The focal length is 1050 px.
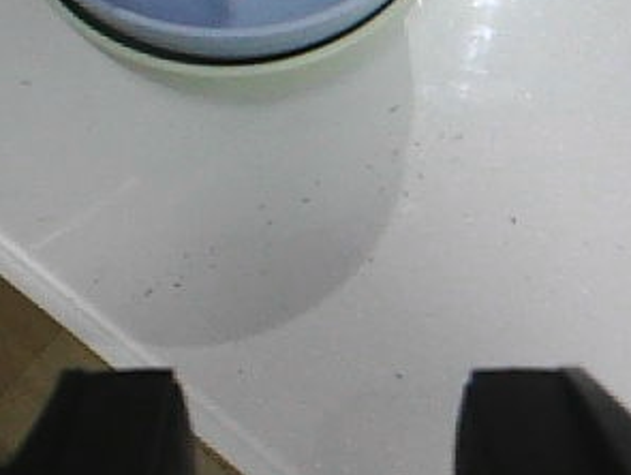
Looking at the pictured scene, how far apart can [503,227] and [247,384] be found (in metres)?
0.094

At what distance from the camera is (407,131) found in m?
0.345

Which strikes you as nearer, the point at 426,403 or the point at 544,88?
the point at 426,403

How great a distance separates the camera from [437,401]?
318 millimetres

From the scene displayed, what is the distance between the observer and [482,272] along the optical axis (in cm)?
33.0

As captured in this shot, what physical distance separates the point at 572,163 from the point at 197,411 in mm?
142

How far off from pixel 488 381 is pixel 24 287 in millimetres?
251

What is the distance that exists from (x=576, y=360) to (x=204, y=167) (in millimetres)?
131

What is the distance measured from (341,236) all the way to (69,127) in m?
0.098

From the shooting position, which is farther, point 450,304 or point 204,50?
point 450,304

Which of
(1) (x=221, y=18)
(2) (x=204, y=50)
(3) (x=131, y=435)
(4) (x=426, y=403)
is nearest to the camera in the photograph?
(3) (x=131, y=435)

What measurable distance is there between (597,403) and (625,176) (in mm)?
254

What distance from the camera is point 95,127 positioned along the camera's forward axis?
34.7 cm

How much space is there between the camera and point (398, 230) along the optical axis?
33.4 cm

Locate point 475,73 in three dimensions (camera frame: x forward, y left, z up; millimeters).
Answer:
(352, -54, 55)

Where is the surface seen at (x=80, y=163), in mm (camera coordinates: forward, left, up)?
(343, 77, 24)

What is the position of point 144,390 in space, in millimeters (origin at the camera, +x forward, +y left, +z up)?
(102, 16, -15)

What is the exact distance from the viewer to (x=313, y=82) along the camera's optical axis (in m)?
0.351

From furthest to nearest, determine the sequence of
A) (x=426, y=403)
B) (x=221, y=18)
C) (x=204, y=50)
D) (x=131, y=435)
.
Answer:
1. (x=221, y=18)
2. (x=426, y=403)
3. (x=204, y=50)
4. (x=131, y=435)

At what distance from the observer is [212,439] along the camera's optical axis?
0.315 meters

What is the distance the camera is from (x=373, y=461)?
1.026 ft

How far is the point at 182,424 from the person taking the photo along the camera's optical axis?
10.5cm
